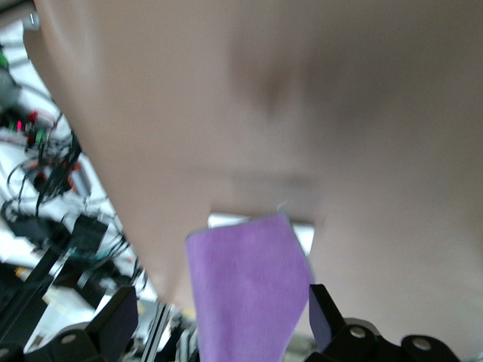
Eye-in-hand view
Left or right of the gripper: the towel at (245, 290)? right
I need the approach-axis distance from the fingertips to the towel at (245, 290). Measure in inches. approx. 1.4 inches
